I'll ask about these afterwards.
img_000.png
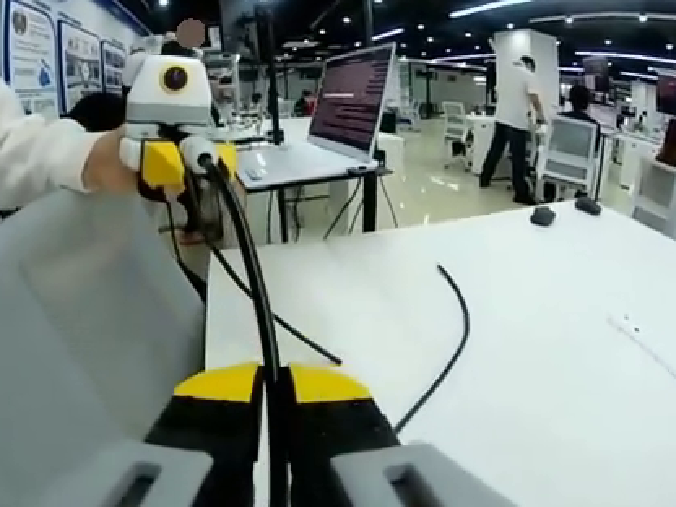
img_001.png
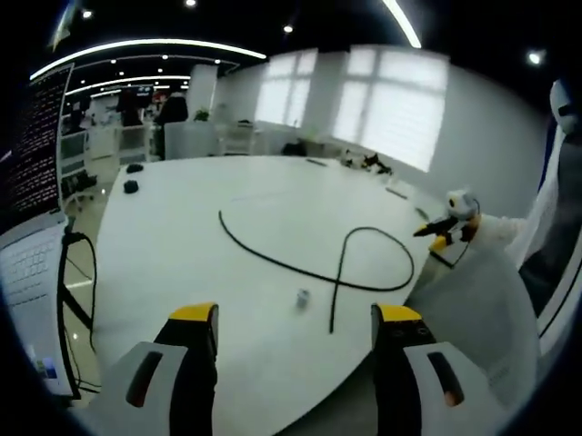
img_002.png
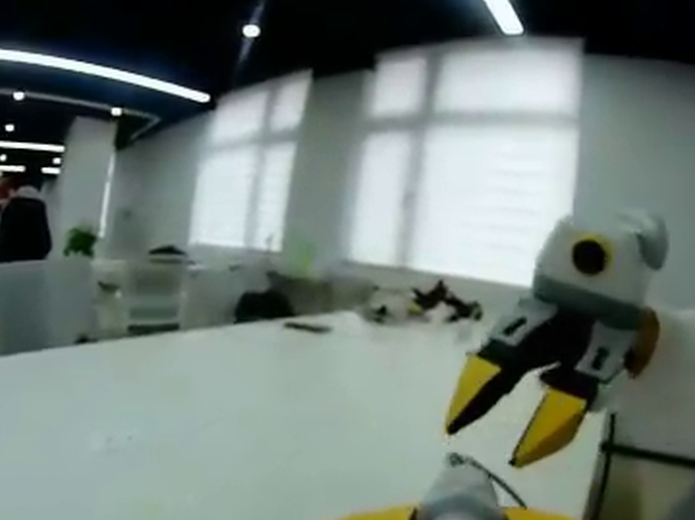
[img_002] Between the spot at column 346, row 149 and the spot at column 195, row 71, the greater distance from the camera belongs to the spot at column 195, row 71.
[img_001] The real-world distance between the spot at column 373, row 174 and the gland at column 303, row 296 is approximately one hundred sixty-four centimetres.
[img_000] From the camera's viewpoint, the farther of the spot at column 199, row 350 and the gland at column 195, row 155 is the spot at column 199, row 350.
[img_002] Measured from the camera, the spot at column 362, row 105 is three hundred nine centimetres away.
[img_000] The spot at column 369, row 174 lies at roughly sixty-five centimetres from the camera.
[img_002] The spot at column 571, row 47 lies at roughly two hundred seventeen centimetres from the camera.
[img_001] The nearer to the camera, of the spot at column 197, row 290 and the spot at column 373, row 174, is the spot at column 197, row 290.
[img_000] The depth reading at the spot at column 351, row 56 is seventy-one centimetres.
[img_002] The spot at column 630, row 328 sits twenty-one centimetres from the camera.
